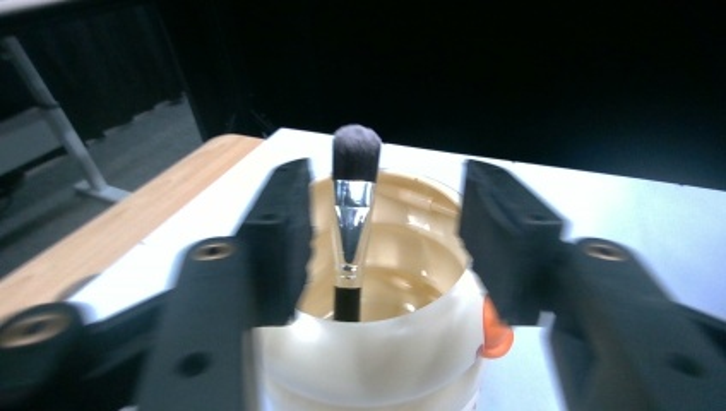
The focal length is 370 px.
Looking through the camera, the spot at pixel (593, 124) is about 29 in away.
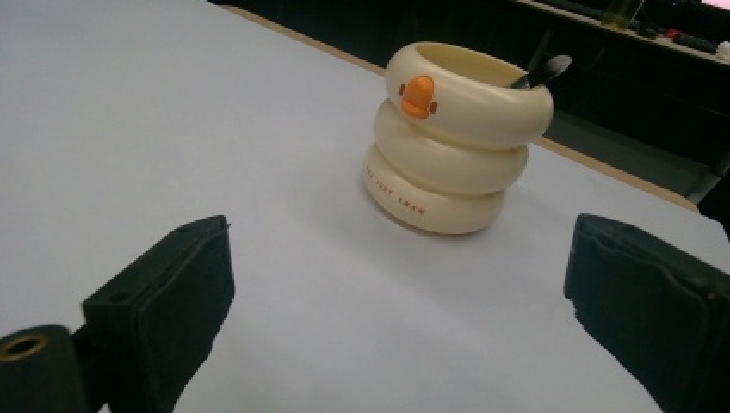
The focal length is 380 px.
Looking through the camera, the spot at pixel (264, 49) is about 19 in away.
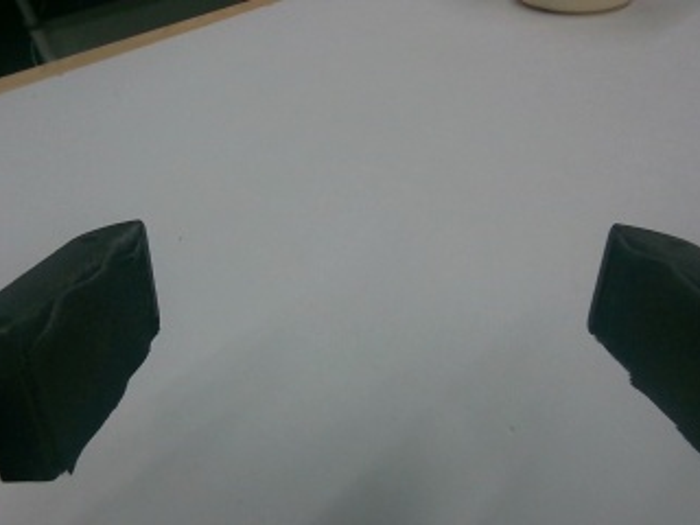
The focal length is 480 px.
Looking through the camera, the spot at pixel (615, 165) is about 9 in away.
